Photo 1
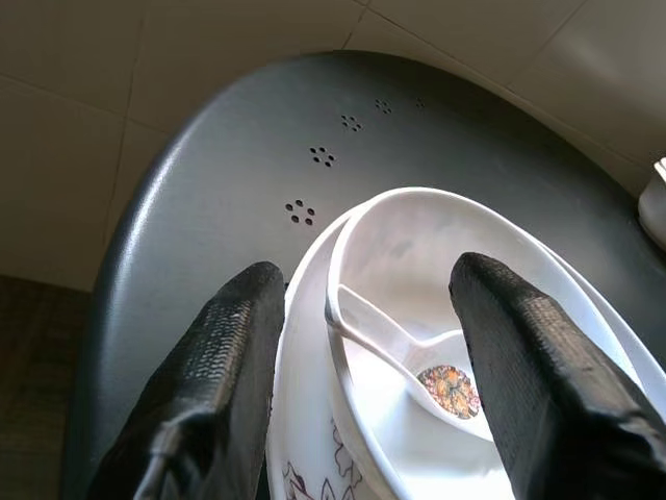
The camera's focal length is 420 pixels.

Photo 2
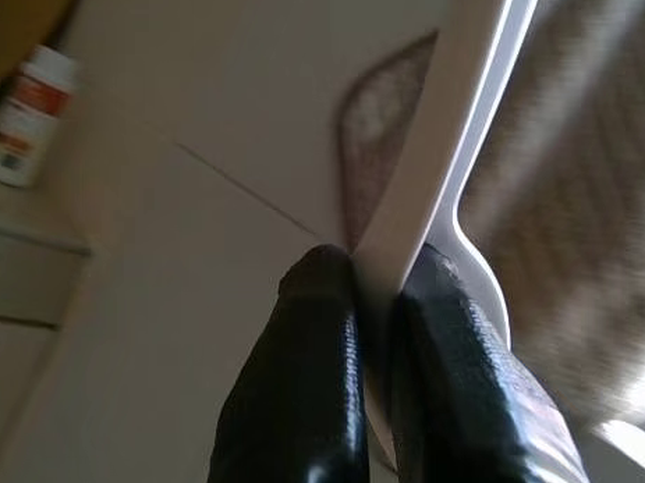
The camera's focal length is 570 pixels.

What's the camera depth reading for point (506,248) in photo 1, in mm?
177
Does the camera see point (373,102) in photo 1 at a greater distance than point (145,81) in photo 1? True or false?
false
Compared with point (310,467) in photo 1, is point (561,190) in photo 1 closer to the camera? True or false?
false
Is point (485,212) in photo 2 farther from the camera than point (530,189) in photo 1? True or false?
false
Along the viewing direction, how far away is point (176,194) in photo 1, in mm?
179
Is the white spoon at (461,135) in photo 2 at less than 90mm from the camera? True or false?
true
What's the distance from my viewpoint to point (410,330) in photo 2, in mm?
69
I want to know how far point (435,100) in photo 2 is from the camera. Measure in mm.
71
